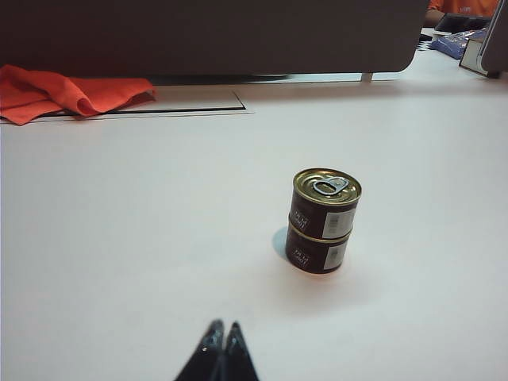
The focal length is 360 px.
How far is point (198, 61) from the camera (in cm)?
66.5
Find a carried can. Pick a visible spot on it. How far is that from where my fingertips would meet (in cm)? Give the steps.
Where the fingertips would meet: pixel (225, 335), depth ≈ 9.5 cm
Carried can: pixel (327, 194), depth ≈ 27.3 cm
Forward = object depth - fingertip depth = 27.3 - 9.5 = 17.8 cm
Right of the fingertips ≈ 6.0 cm
Down from the fingertips ≈ -3.5 cm
Distance = √(forward² + right² + down²) = √(17.8² + 6.0² + (-3.5)²) = 19.1 cm
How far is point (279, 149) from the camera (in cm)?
49.6
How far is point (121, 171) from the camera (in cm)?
42.0
